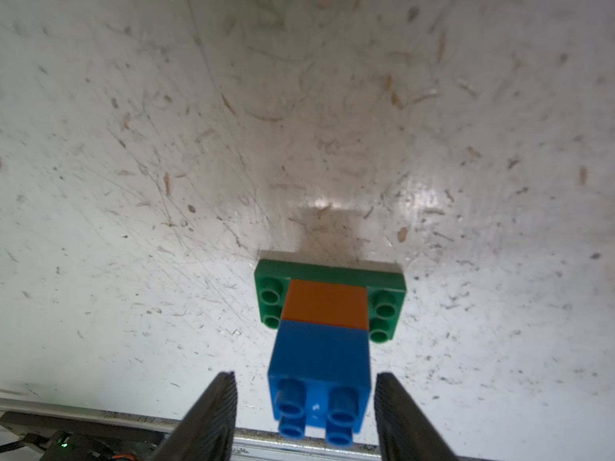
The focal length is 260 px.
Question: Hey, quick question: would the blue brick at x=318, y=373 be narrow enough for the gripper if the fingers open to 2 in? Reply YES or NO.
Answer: YES

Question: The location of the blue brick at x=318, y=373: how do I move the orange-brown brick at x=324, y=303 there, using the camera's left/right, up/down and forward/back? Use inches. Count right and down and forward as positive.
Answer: [-0.1, +0.6, -0.8]

